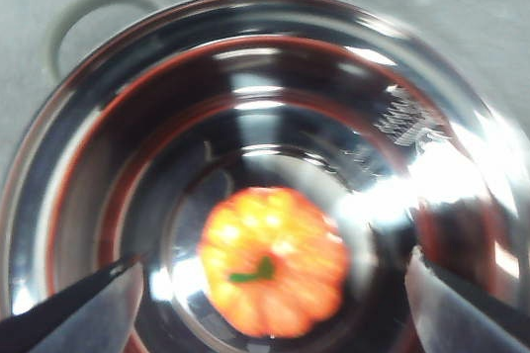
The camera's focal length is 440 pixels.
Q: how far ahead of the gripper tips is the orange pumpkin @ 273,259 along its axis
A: Still 6.9 centimeters.
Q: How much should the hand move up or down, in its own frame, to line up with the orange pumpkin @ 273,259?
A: Go 4.1 centimeters down.
